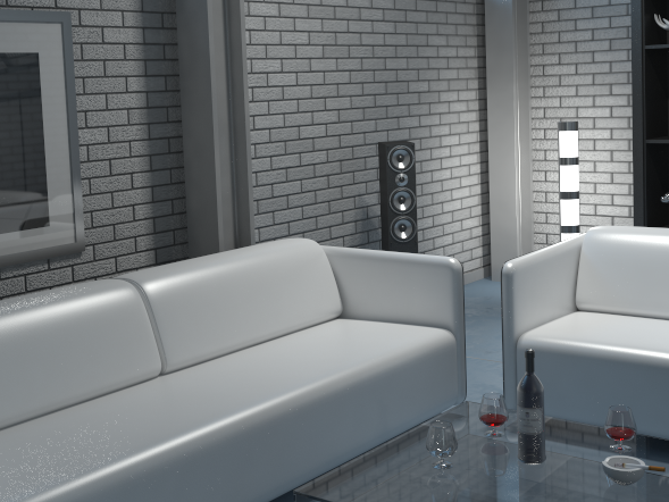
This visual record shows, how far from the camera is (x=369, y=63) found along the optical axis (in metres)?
5.81

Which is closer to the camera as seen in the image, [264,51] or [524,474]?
[524,474]

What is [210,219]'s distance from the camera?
452 centimetres

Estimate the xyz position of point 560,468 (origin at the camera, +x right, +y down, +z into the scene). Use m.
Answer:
(0.62, 0.59, 2.83)

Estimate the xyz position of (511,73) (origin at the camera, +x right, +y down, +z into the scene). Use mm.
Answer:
(1160, -1165, 6570)

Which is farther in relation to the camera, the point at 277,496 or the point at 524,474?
the point at 277,496

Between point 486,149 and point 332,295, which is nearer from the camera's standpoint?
point 332,295

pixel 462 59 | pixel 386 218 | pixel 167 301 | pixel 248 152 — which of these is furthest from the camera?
pixel 462 59

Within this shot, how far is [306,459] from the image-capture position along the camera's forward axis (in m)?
3.35

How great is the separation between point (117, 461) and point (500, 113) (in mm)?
4507

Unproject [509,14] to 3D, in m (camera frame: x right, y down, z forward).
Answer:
(1.14, -1.54, 6.51)

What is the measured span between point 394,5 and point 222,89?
5.94 ft

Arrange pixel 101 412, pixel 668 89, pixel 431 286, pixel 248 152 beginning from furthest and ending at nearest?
pixel 668 89 > pixel 248 152 > pixel 431 286 > pixel 101 412

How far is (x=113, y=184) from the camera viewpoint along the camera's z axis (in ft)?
14.4

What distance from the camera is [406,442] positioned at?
3062mm

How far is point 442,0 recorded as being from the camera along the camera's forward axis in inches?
251

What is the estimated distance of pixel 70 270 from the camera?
424 cm

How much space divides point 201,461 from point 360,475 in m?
0.48

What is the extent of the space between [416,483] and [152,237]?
2222 millimetres

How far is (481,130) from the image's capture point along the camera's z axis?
6.87 metres

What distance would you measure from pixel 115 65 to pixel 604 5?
3509 mm

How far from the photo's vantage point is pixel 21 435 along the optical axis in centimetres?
301

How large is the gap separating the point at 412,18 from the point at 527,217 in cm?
165
